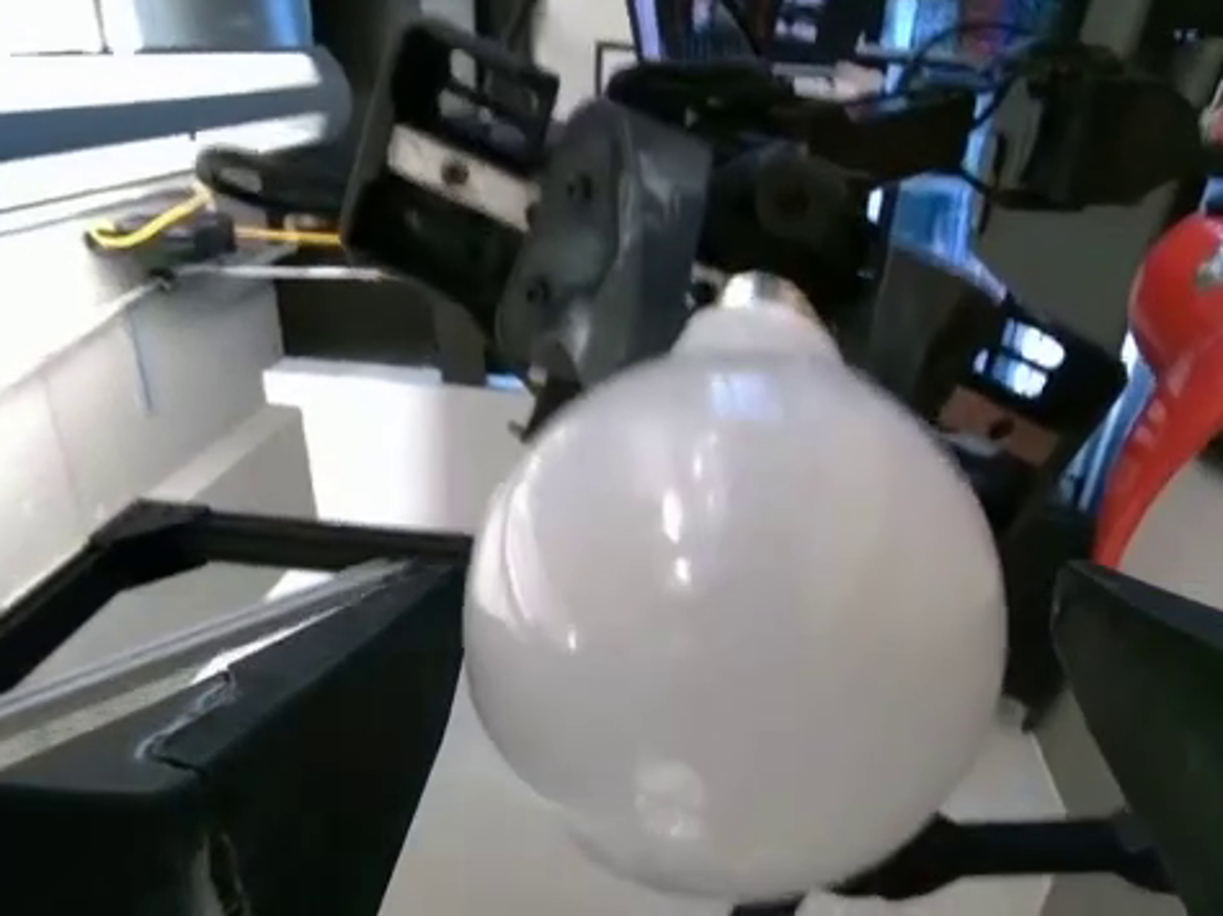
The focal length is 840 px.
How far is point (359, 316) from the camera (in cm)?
349.3
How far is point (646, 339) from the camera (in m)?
0.130
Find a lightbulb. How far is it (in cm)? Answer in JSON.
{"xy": [736, 615], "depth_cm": 7.7}
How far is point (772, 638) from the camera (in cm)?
7.7
